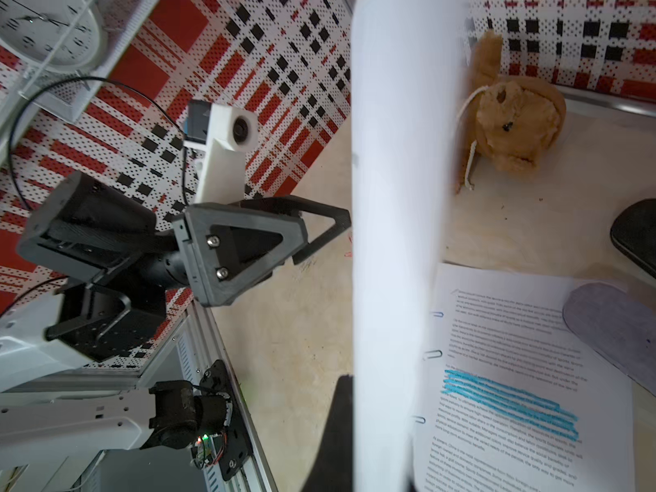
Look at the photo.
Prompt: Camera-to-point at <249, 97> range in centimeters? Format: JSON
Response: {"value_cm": 59.9}

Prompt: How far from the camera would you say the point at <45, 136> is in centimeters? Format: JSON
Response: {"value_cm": 48.4}

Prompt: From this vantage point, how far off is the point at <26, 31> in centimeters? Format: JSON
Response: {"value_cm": 36.4}

